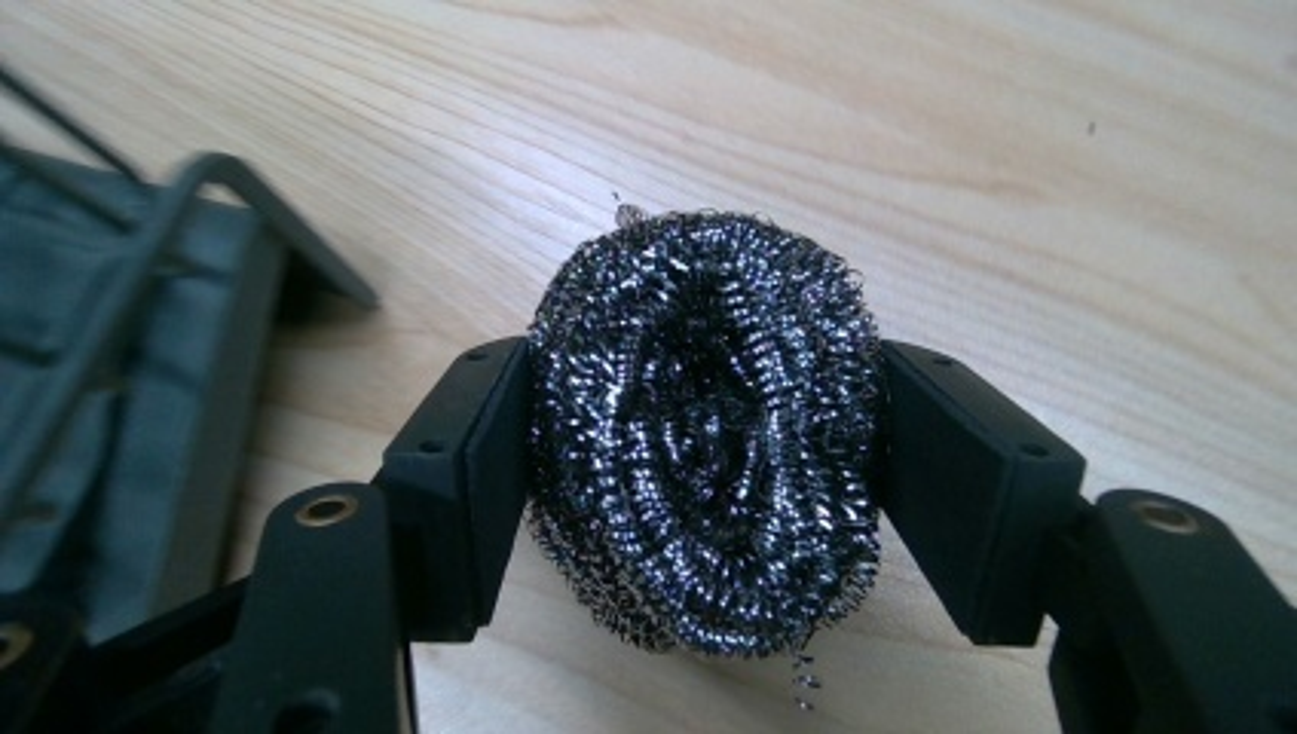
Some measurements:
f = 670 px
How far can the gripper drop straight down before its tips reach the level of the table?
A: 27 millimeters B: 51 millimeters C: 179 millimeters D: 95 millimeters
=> A
